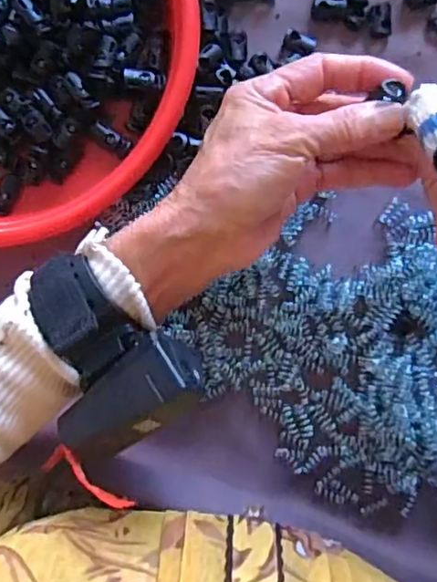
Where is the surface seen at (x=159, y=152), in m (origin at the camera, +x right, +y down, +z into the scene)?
(-0.036, -0.085, 0.325)

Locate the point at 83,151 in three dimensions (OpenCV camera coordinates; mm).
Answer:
(-86, -88, 334)

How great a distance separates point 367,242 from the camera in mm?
349

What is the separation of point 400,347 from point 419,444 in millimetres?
56

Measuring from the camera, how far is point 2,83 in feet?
1.04

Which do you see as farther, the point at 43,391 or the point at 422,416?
the point at 422,416

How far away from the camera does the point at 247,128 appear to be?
9.73 inches

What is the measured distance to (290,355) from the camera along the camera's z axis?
35.3 cm

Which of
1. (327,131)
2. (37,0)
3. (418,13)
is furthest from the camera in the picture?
(418,13)

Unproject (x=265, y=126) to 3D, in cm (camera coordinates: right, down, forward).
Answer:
(2.1, -7.5, 24.4)

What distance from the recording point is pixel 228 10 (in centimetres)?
33.3

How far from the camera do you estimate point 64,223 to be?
0.32 metres

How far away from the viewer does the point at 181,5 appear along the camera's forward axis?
1.031ft

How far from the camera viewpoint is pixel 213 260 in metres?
0.27

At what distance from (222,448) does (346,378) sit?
0.09m

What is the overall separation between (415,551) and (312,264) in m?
0.18

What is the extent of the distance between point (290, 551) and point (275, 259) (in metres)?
0.15

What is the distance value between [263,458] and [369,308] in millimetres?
111

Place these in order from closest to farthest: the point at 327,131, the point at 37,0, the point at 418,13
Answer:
1. the point at 327,131
2. the point at 37,0
3. the point at 418,13

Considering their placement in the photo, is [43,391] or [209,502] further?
[209,502]

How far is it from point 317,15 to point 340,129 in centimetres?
12.8

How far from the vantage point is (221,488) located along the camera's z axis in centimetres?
35.7

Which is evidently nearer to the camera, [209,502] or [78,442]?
[78,442]
